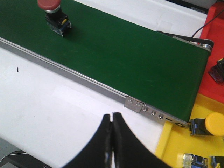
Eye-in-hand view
Q: Which way is the yellow tray located at (175, 147) from the fingertips, left or right, and how far? Round it.
A: 12 cm right to line up with the yellow tray located at (175, 147).
Q: How far does the hand need to go straight ahead to be even with the yellow tray located at (175, 147)? Round it.
A: The yellow tray located at (175, 147) is 16 cm ahead.
